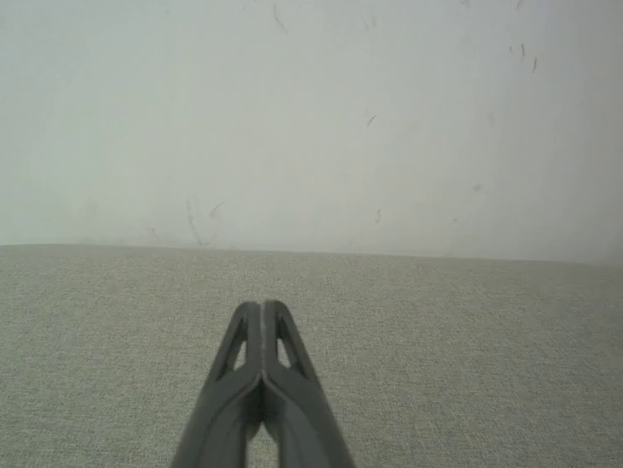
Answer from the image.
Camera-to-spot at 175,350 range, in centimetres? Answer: 30.3
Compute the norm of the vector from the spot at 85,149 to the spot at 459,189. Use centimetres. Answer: 50.2
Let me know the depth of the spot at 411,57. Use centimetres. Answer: 51.0
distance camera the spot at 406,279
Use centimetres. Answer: 42.3
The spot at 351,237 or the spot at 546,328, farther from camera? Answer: spot at 351,237
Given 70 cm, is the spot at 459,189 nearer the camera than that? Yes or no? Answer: yes
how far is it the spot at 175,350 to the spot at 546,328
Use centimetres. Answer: 29.7
